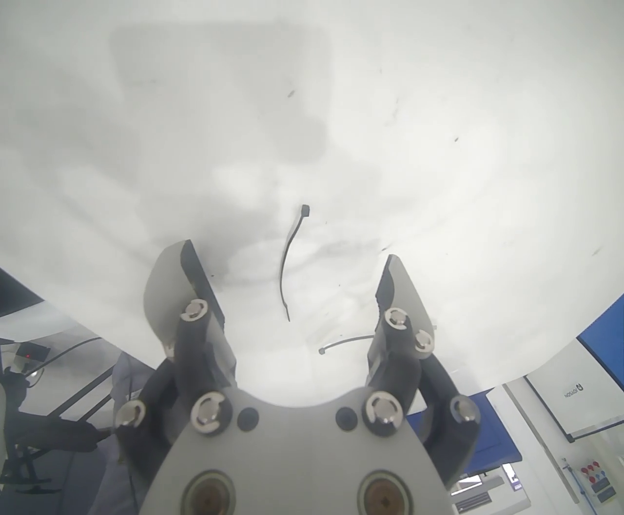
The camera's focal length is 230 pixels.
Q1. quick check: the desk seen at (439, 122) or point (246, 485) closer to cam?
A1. Point (246, 485) is in front.

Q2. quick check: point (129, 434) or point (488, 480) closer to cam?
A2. Point (129, 434) is in front.

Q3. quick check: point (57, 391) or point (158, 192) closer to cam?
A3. Point (158, 192) is in front.

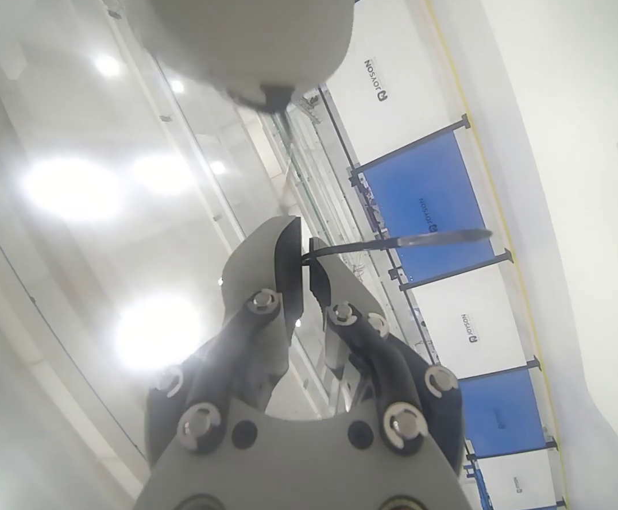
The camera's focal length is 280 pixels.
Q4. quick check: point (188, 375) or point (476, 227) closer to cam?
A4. Point (188, 375) is in front.

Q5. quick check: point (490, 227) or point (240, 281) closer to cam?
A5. Point (240, 281) is in front.

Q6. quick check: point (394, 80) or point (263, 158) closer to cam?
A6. Point (394, 80) is in front.

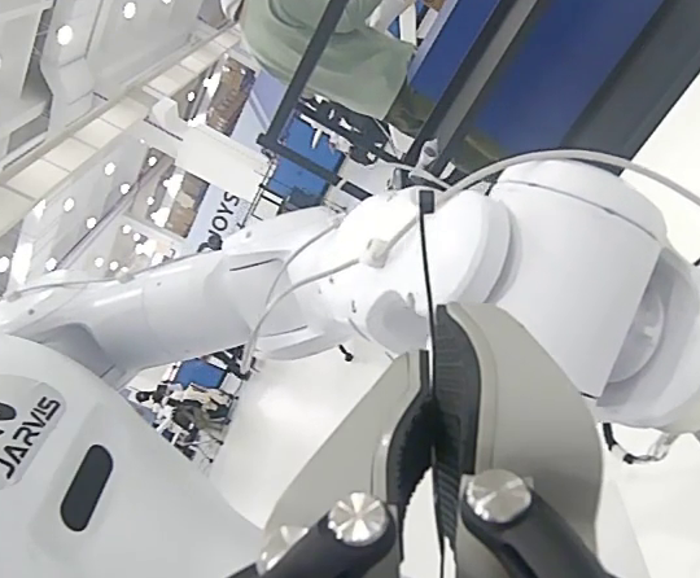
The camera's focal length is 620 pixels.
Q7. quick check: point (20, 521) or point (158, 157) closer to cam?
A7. Point (20, 521) is in front.

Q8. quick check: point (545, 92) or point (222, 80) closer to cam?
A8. Point (545, 92) is in front.

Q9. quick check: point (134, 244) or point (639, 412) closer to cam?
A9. Point (639, 412) is in front.

